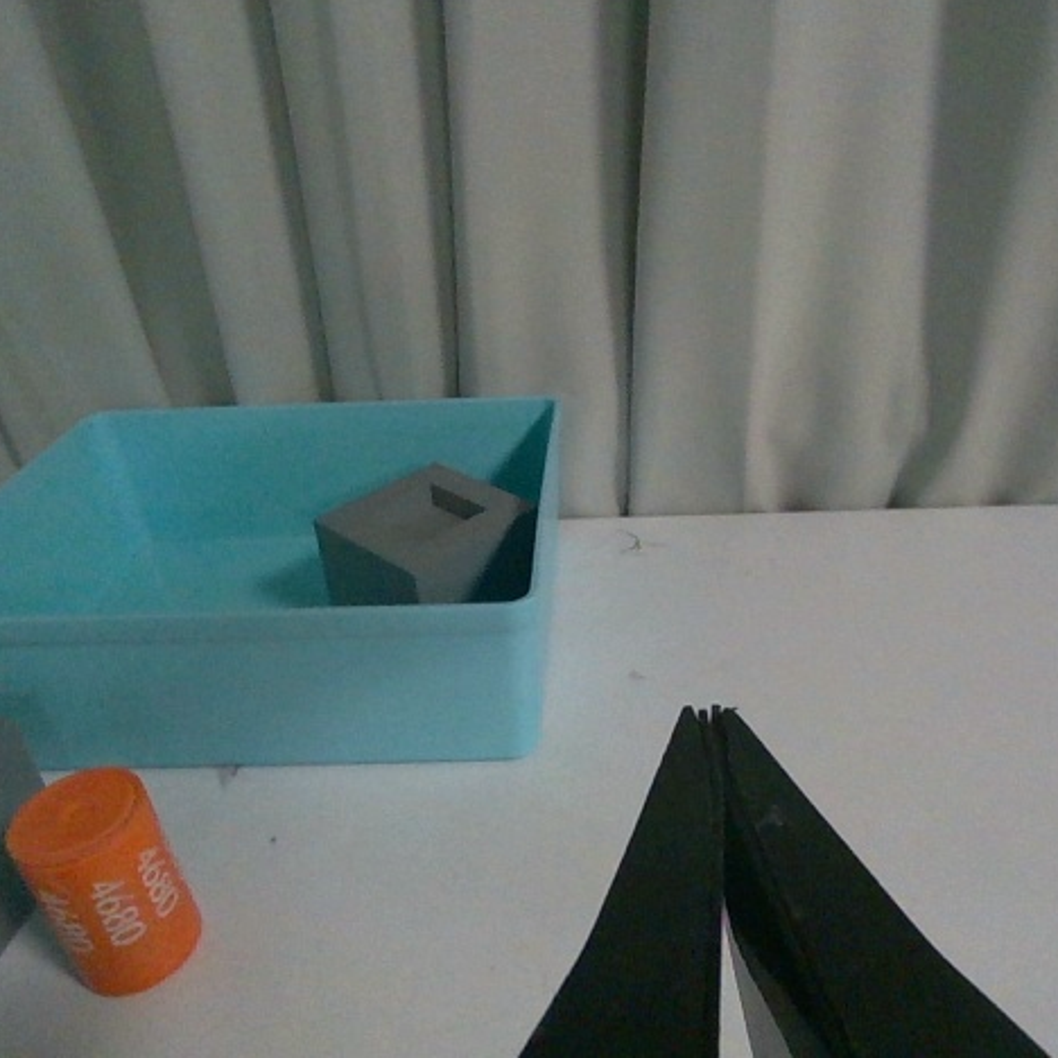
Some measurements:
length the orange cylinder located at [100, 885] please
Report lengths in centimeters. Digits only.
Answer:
9.1
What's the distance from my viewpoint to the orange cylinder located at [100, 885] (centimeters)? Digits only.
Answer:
31.9
